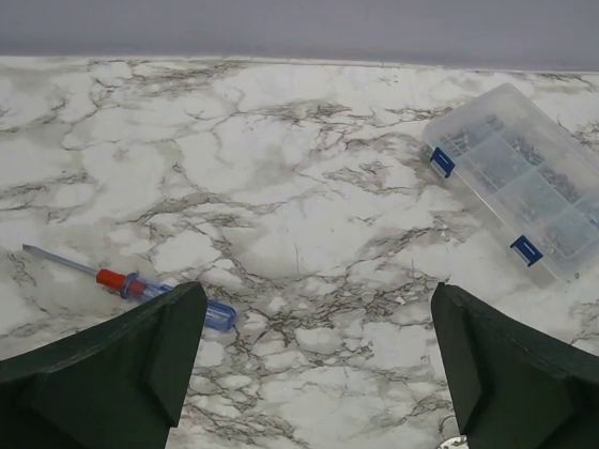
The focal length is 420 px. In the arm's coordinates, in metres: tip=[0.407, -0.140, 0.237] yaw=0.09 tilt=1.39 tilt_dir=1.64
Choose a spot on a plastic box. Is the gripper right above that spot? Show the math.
Plastic box: pixel (563, 208)
Going straight down, the gripper lands at: (296, 395)
Offset right in the picture ≈ 0.247 m
Offset up in the picture ≈ 0.166 m
Picture right, in the arm's axes = (cos(yaw), sin(yaw)) = (cos(0.09), sin(0.09)) = (0.996, 0.090)
Picture up, in the arm's axes = (-sin(yaw), cos(yaw)) = (-0.090, 0.996)
Move = offset right * picture right + offset up * picture up = 0.247 * (0.996, 0.090) + 0.166 * (-0.090, 0.996) = (0.231, 0.188) m
Target = tip + move = (0.407, -0.140) + (0.231, 0.188) = (0.638, 0.048) m
Length of the move = sqrt(0.231^2 + 0.188^2) = 0.298 m
Lined up (within 0.02 m)? 0.298 >= 0.02, so no
